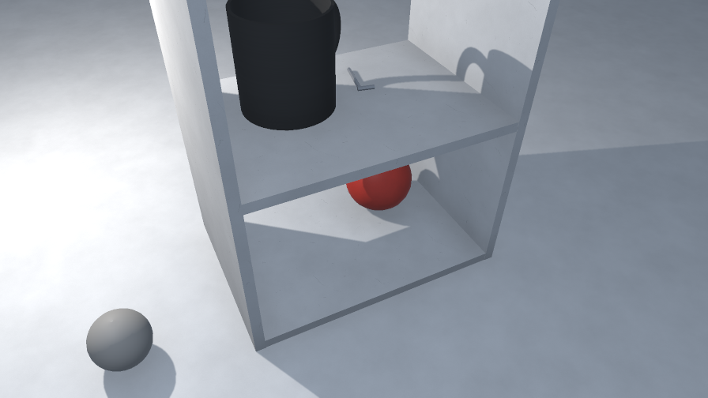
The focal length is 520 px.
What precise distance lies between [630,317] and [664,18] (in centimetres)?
89.4

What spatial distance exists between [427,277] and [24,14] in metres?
1.086

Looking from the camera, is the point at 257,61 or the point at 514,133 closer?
the point at 257,61

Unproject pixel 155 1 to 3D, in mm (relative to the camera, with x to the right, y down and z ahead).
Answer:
(-161, -160, 425)

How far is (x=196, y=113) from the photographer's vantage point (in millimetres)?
393

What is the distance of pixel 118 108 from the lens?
848 millimetres

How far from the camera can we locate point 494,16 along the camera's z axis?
0.473 metres

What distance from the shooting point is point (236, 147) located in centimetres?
44.9

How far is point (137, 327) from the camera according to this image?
47.5cm

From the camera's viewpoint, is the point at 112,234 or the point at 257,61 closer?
the point at 257,61

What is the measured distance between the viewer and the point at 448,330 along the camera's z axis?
20.94 inches

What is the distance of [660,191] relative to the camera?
2.306 feet

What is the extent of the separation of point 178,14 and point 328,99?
17.0 centimetres

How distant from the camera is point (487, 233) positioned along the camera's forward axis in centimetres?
58.4

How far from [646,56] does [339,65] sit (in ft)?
2.439

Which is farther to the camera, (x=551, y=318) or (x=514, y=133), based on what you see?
(x=551, y=318)

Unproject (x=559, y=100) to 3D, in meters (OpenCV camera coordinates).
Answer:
(0.344, -0.165, 0.881)
